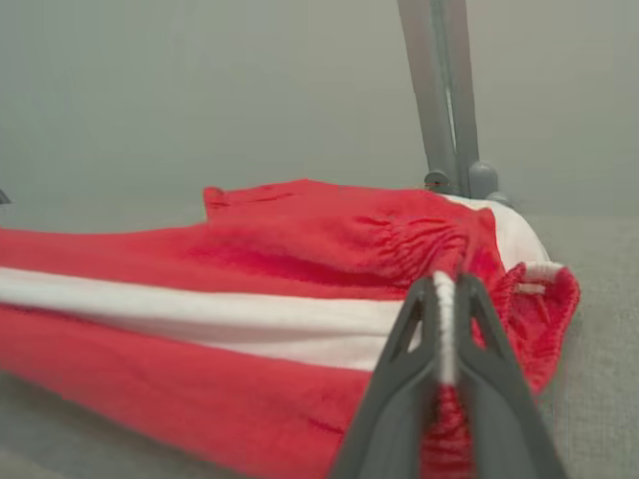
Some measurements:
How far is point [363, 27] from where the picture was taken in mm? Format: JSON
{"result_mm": 558}
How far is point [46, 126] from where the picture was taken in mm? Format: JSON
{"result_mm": 940}
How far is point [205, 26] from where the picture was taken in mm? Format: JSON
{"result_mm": 659}
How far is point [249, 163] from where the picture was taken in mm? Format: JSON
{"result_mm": 777}
